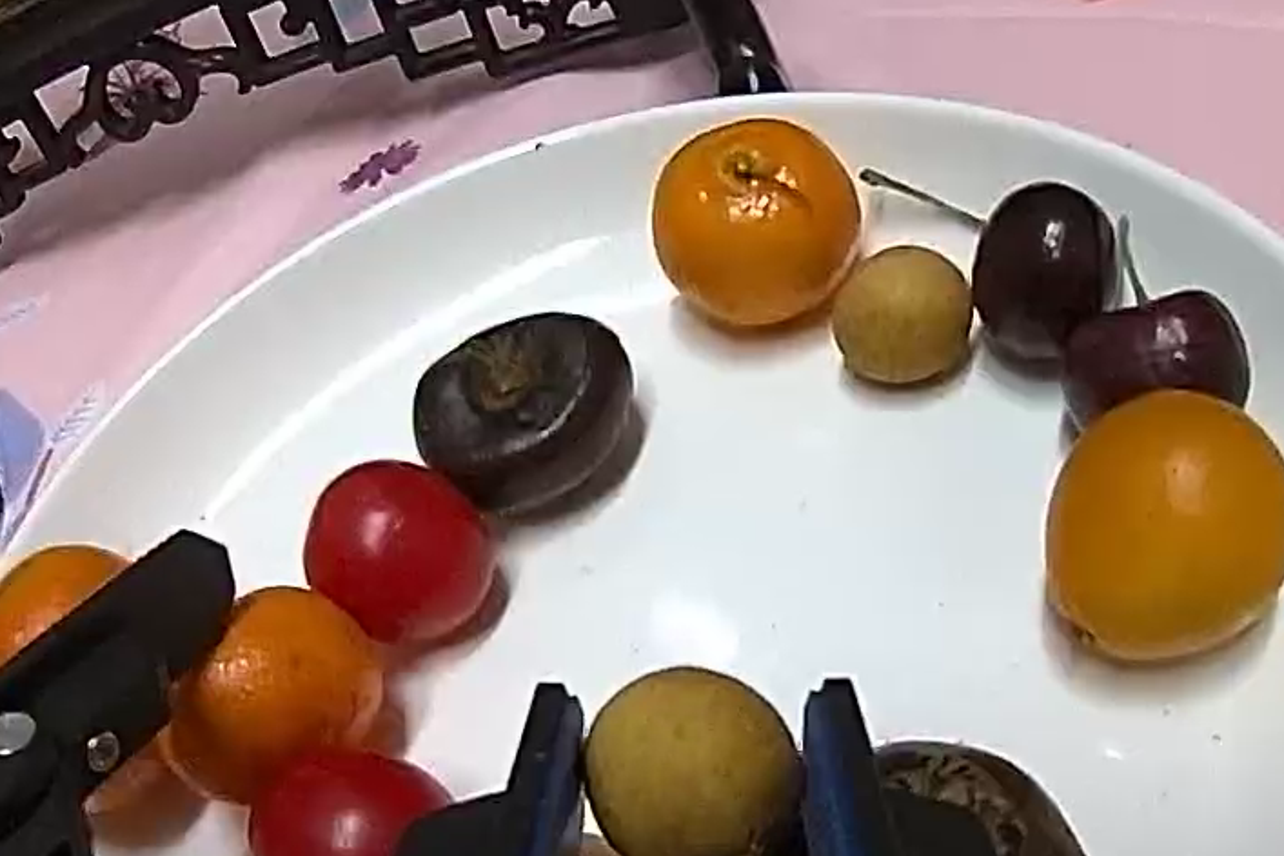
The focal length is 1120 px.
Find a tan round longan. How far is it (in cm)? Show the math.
Position in the image: (692, 771)
Opposite edges: (598, 711), (775, 835)
Apparent span = sqrt((775 - 598)**2 + (835 - 711)**2) = 216 px
True span ~ 2.3 cm
Distance = focal length * true span / apparent span = 1120 * 2.3 / 216 = 11.9 cm
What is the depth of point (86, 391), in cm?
28.7
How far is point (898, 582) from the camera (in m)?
0.18
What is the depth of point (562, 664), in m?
0.18
